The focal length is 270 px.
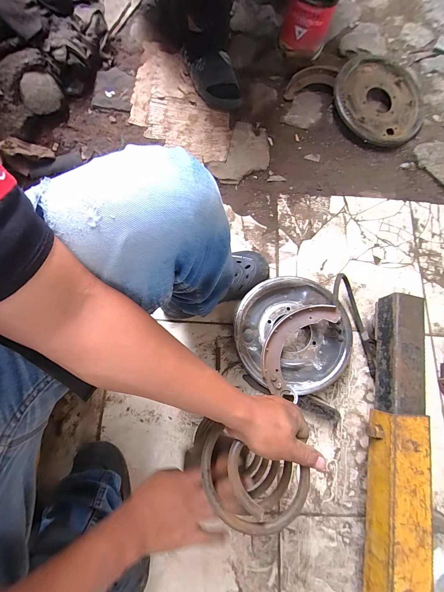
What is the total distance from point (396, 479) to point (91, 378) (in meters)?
0.511

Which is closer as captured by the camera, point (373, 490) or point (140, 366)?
point (140, 366)

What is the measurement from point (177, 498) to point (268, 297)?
44.1 cm

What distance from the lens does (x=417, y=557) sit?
1.362 feet

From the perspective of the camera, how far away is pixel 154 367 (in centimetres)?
25.1

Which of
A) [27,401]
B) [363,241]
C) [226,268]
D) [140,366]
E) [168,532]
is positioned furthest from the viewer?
[363,241]

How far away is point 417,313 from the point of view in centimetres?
51.2

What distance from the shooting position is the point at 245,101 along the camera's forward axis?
810 millimetres

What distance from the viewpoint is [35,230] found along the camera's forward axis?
0.193m

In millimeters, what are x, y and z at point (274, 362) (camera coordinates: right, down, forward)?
(115, 145, 580)

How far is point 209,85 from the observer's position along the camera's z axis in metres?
0.759

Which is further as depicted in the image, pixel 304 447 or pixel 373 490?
pixel 373 490

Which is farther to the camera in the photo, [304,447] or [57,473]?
[57,473]

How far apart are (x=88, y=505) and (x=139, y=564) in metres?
0.182

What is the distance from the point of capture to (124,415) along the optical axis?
59.7 cm

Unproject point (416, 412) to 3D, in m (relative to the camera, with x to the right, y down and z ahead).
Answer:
(0.348, 0.208, 0.475)

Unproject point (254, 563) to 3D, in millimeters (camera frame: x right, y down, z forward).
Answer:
(66, 548, 543)

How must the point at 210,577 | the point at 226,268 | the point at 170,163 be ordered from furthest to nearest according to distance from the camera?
the point at 210,577 → the point at 226,268 → the point at 170,163

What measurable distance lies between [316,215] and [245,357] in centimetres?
45.3

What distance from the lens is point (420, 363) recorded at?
49.6cm

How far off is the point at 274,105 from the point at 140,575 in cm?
119.5

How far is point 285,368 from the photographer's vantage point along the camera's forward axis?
61.9 cm

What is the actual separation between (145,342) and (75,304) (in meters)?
0.068
